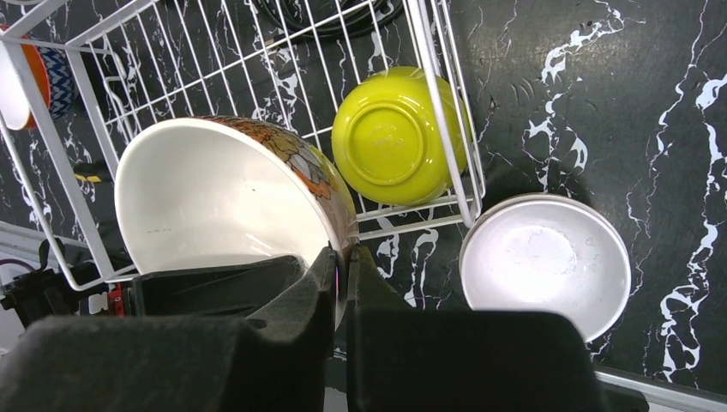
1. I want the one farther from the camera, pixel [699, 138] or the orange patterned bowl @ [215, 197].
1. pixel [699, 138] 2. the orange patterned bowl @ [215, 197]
1
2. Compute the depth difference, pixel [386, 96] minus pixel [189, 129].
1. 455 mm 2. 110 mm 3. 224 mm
2
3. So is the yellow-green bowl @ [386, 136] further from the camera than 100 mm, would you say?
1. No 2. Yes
2
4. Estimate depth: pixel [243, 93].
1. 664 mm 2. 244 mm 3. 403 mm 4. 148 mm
3
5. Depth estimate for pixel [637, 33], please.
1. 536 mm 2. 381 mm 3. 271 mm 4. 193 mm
3
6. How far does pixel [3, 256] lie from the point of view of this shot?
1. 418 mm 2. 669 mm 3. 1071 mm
2
